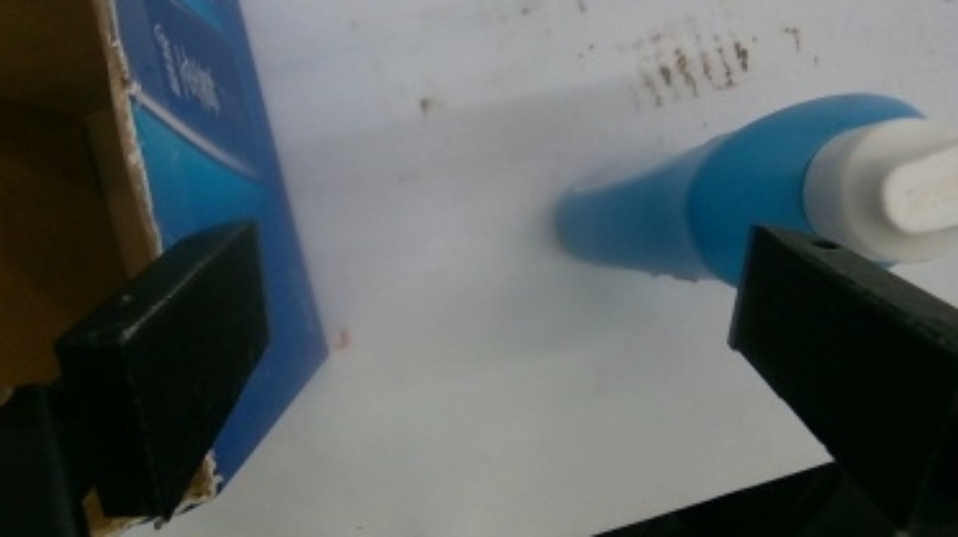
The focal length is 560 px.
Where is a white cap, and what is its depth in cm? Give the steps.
Location: (892, 178)
Edge pixels: (891, 122), (891, 260)
Size in the image = 260 - 122 = 138 px
Physical size ≈ 3.1 cm
Depth = focal length · physical size / size in the image = 560 · 3.1 / 138 = 12.6 cm
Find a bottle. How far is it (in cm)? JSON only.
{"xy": [843, 170], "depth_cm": 12.4}
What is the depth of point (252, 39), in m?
0.300
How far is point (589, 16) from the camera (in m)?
0.308
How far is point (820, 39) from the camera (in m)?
0.314
